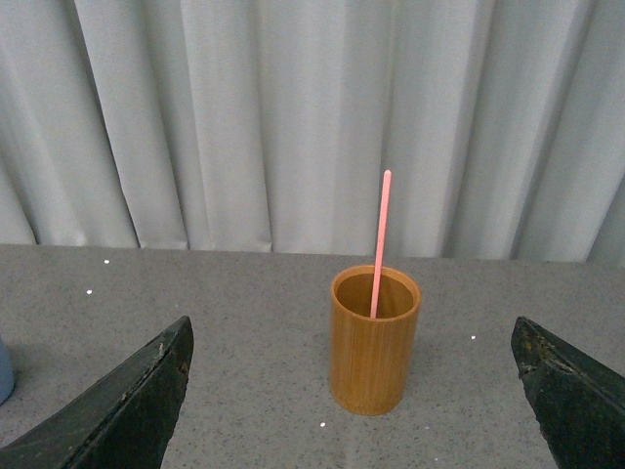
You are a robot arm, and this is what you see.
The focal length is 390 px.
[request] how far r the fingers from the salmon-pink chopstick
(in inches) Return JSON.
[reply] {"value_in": 11.8}
